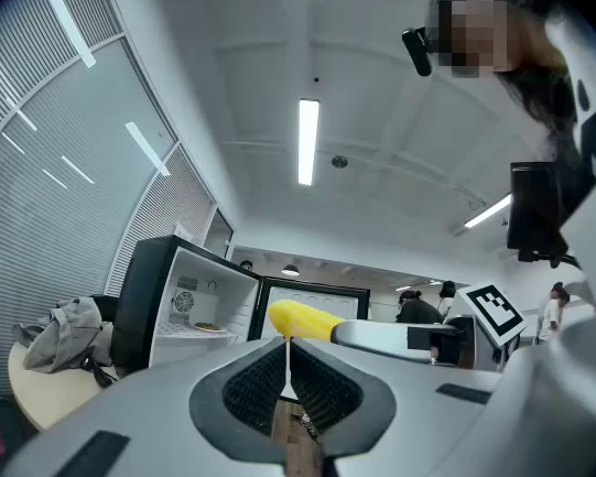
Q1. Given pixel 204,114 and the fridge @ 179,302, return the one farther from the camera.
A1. Pixel 204,114 is the more distant one.

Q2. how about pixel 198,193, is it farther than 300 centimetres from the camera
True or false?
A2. False.

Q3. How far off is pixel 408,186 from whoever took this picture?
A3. About 303 centimetres from the camera.

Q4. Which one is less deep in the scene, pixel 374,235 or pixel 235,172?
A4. I'd say pixel 235,172.

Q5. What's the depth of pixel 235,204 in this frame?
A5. Looks like 299 centimetres.

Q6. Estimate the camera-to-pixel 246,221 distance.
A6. I'd say 333 centimetres.

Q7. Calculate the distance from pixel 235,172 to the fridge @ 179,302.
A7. Roughly 275 centimetres in a straight line.

